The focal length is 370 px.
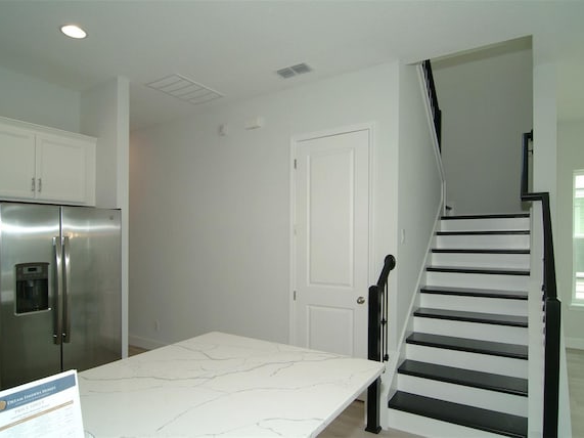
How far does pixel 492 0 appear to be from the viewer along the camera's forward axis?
216 centimetres

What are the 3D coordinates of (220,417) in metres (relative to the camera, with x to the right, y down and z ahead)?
(-0.21, 0.59, 1.09)

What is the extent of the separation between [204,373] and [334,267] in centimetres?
193

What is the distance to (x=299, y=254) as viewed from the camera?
340 centimetres

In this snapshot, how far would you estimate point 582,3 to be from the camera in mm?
2201

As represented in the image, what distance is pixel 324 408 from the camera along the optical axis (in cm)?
114

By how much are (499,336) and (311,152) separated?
7.25 feet

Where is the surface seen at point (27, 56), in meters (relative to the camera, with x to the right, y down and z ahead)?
(-2.09, -1.28, 2.89)

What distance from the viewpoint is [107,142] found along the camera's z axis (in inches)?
132

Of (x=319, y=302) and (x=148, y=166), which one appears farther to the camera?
(x=148, y=166)

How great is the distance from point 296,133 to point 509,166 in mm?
3469

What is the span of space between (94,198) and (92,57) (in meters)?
1.23

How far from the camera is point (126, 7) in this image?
224 centimetres

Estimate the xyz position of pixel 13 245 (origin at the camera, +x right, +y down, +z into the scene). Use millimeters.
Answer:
(-1868, 175, 2465)

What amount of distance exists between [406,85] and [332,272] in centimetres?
173

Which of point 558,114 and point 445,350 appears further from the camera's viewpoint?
point 558,114

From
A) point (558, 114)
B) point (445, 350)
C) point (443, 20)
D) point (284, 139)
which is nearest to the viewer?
point (443, 20)

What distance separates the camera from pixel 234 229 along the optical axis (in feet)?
12.7

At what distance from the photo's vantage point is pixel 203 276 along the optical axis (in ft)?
13.4

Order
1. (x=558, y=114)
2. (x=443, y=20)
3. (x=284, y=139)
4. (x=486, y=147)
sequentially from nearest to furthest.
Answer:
1. (x=443, y=20)
2. (x=284, y=139)
3. (x=558, y=114)
4. (x=486, y=147)

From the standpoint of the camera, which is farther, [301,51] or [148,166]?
[148,166]

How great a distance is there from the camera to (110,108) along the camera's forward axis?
3343mm

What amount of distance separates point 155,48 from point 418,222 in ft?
8.84
